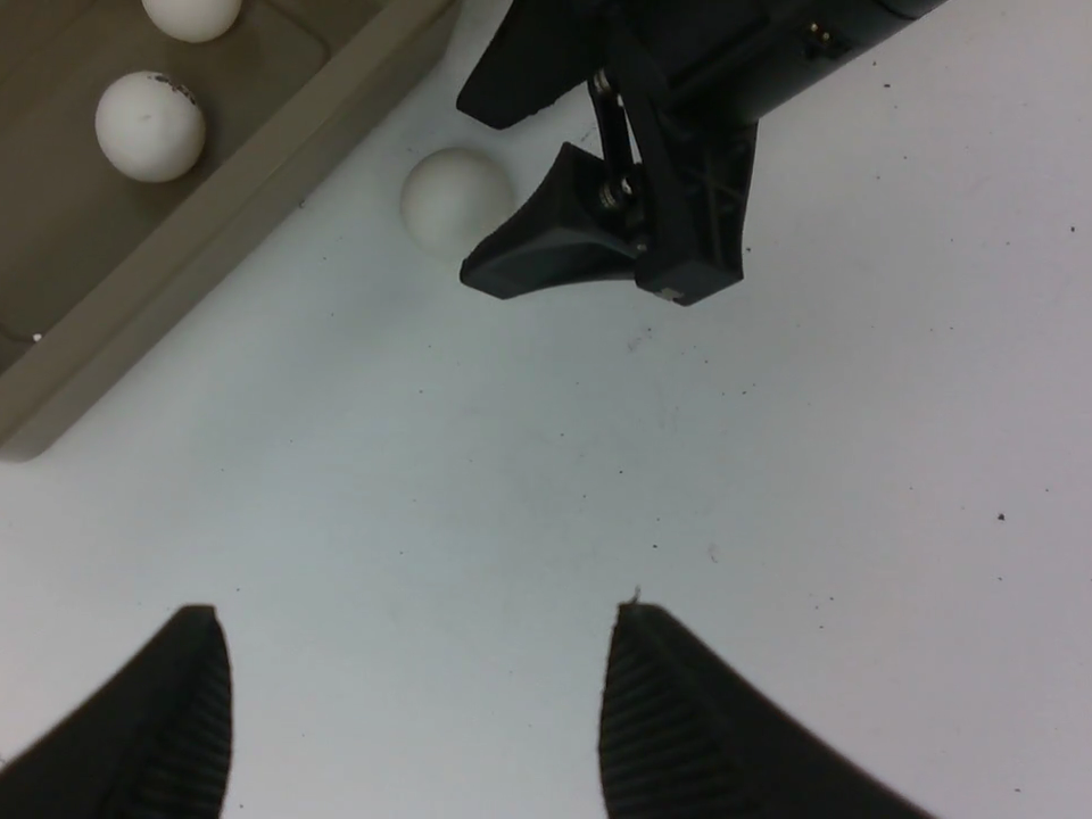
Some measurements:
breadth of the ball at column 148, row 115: 4.1 cm
